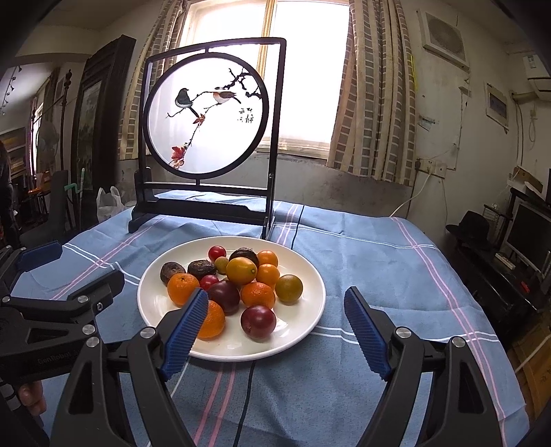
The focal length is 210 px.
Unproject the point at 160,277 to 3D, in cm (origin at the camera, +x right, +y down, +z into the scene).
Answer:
(-17.2, 6.4, 27.7)

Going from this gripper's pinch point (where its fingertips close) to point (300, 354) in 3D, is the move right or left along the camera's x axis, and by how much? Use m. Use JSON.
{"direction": "right", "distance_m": 0.026}

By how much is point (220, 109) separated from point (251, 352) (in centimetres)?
43.9

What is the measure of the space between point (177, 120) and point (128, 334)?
1.401 ft

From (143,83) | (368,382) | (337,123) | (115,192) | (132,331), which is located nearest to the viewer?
(368,382)

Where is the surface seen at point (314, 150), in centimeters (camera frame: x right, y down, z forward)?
(19.5, -43.1, 102.7)

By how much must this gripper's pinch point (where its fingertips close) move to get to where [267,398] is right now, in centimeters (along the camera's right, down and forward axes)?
(-1.0, 11.8, 2.7)

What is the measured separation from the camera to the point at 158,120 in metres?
0.384

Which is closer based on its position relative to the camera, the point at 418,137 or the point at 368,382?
the point at 368,382

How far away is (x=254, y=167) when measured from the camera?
3.674 feet

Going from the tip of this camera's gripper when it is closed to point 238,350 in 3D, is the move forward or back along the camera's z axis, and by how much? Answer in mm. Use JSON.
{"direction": "forward", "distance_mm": 71}

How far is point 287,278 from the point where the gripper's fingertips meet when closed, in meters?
0.153

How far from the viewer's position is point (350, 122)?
0.827 m

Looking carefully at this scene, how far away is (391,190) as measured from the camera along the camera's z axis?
1.005 m

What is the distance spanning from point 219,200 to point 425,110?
3.781ft

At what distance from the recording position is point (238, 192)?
444mm

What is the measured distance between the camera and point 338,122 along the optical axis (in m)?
0.831

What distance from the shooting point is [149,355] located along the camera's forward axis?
0.059 metres

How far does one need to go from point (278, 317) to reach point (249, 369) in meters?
0.084

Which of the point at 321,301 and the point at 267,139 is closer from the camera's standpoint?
the point at 321,301

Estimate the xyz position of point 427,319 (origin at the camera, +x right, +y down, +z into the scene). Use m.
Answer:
(0.235, 0.133, 0.251)

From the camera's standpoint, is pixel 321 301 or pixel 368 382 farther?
pixel 321 301

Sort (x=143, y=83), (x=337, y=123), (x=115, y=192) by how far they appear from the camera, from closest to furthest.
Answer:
(x=143, y=83) → (x=337, y=123) → (x=115, y=192)

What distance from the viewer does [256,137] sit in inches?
15.94

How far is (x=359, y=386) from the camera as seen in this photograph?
0.168 m

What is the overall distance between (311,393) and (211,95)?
52.6cm

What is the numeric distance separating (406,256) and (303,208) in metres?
0.339
